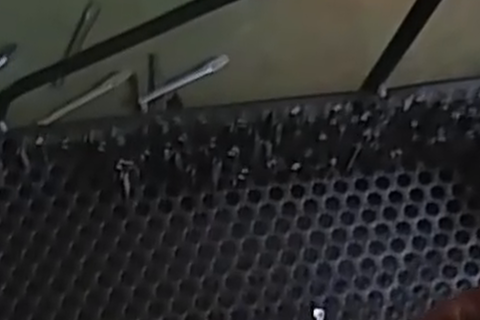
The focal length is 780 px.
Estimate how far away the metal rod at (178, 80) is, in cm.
49.8
